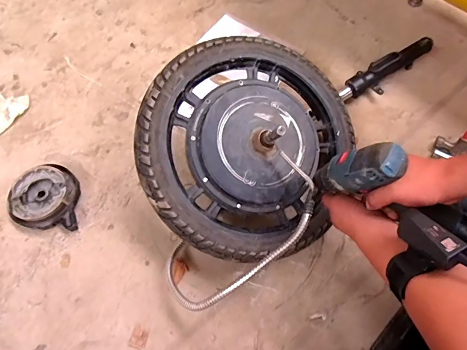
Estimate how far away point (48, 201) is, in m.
0.668
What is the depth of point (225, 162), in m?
0.555
